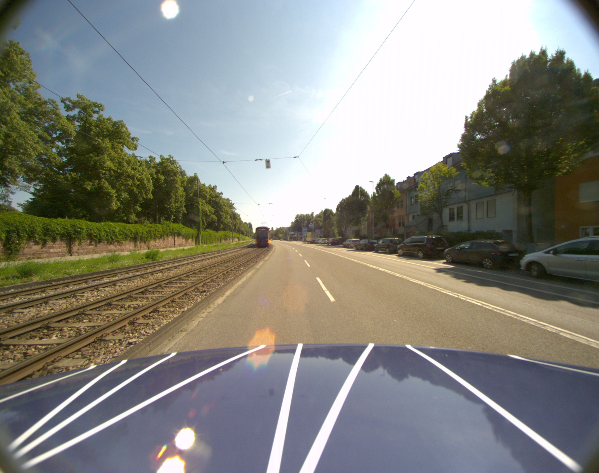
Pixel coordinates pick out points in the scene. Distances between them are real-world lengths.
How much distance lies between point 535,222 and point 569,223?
2.22 meters

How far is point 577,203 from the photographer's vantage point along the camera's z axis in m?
13.4

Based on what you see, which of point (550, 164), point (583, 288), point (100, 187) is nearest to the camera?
point (583, 288)

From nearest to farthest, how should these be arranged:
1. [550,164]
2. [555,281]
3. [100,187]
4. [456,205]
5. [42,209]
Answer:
[555,281] → [550,164] → [100,187] → [456,205] → [42,209]

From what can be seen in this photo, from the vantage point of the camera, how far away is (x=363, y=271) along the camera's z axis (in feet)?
31.9

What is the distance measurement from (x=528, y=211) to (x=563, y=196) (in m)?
3.37

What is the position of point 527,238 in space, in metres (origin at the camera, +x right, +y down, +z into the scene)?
(17.07, -0.03, 15.87)

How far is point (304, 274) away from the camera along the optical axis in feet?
31.2

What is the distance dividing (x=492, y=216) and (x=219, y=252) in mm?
27390

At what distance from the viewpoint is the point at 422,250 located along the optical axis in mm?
16177

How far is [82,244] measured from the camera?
660 inches

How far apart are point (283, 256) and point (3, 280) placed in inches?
541

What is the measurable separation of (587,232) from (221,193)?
62.2 metres

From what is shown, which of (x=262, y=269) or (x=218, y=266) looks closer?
(x=262, y=269)

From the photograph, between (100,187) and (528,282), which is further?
(100,187)

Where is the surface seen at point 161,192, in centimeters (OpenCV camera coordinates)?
(-2170, -730, 3281)

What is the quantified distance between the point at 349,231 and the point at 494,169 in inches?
1808

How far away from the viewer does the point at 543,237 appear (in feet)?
52.0

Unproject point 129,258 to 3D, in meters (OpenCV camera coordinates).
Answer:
(-11.19, 1.29, 13.73)

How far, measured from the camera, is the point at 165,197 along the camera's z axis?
33465 millimetres

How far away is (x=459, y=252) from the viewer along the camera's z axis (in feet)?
41.0

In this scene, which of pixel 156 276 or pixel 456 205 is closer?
pixel 156 276

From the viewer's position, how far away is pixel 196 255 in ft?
61.8
